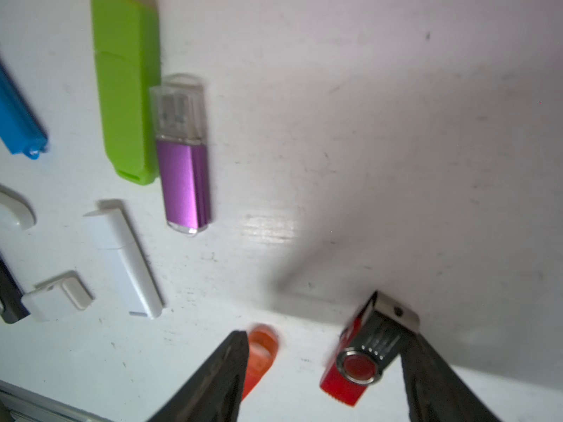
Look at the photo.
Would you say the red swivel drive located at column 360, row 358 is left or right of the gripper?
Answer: right
